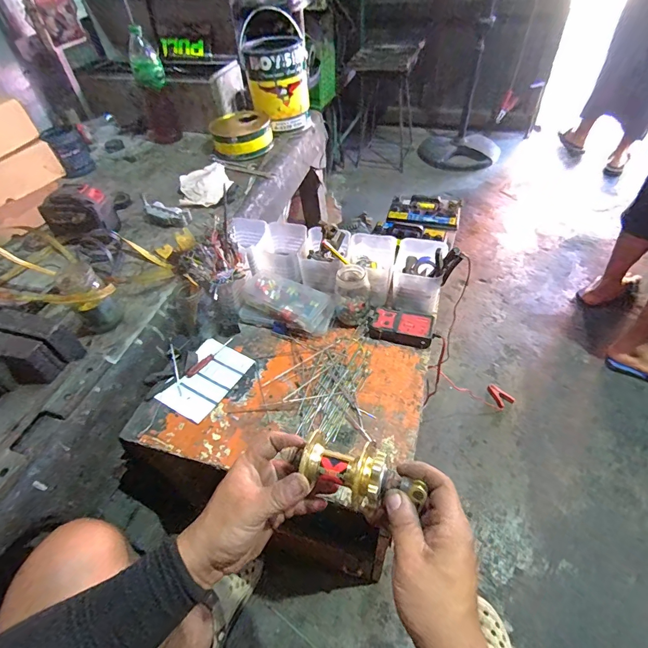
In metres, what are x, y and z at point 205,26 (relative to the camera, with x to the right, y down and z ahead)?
(-0.354, -0.886, 1.155)

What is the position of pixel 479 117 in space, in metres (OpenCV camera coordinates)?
(0.833, -1.107, 2.082)

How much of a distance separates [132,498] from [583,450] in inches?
41.41

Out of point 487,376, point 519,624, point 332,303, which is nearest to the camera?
point 332,303

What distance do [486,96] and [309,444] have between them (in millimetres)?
2223

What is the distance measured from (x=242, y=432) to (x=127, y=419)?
189mm

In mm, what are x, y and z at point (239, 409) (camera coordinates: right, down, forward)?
(-134, 135, 615)

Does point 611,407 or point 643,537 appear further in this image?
point 611,407

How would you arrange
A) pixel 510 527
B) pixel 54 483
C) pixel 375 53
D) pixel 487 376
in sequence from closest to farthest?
pixel 54 483, pixel 510 527, pixel 487 376, pixel 375 53

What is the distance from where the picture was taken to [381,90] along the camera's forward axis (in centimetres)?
198.6

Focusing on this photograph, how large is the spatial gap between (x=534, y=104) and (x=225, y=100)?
1797 mm

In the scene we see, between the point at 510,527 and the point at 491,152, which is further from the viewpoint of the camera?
the point at 491,152

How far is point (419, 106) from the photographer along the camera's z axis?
2375 mm

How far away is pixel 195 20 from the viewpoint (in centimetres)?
112.7

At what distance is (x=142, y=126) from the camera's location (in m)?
1.172

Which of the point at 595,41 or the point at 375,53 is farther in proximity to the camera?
the point at 595,41

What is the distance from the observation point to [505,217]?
1697mm

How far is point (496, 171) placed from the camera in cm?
192.8

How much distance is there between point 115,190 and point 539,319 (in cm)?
133.1

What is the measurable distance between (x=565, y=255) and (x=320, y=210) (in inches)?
38.58

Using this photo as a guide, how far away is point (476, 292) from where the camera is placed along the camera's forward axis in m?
1.414

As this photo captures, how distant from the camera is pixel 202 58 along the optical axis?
3.990 feet

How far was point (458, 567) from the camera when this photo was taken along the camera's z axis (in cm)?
31.1
